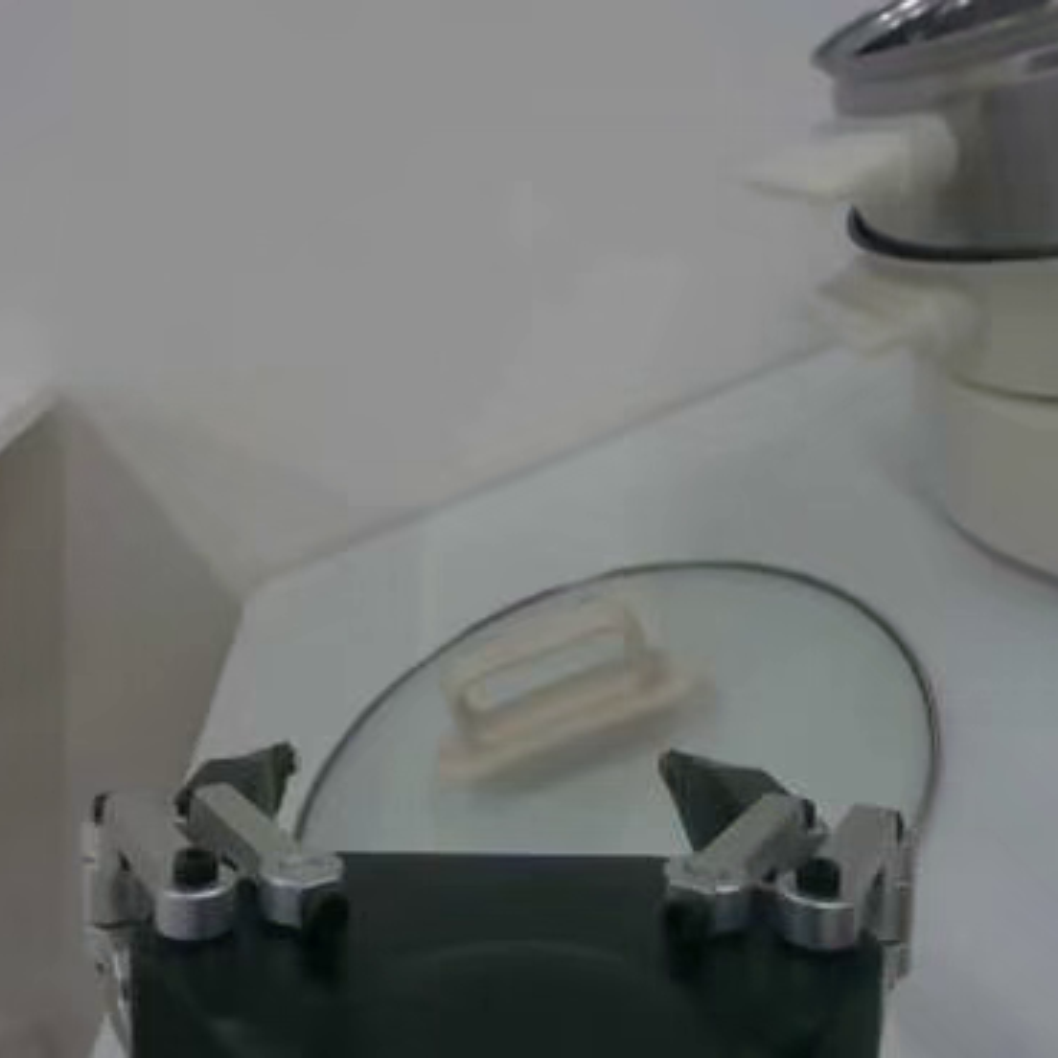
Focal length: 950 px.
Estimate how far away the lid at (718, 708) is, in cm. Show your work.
Actual size ≈ 27.0 cm
Edge pixels: (369, 708), (932, 708)
Apparent size = 932 − 369 = 563 px
Distance from the camera = focal length × actual size / apparent size = 950 × 27.0 / 563 = 45.6 cm
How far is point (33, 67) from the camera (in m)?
0.588
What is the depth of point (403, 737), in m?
0.477
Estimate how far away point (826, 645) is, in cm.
41.1
